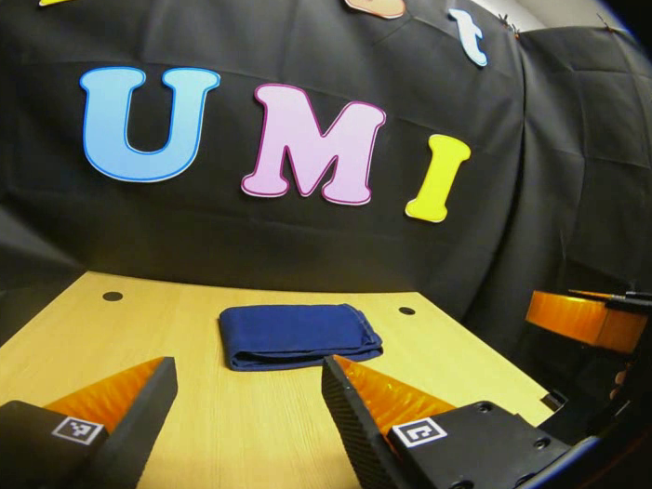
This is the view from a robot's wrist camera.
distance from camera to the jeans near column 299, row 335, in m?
about 0.651 meters
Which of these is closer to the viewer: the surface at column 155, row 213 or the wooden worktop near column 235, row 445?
the wooden worktop near column 235, row 445
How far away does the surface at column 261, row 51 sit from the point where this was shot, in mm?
about 541 millimeters
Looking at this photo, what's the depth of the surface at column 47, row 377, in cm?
about 29.8 centimeters
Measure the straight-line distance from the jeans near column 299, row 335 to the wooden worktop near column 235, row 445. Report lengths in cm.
about 33.2 centimeters
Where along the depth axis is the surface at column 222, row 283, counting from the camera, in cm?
about 80.1 centimeters
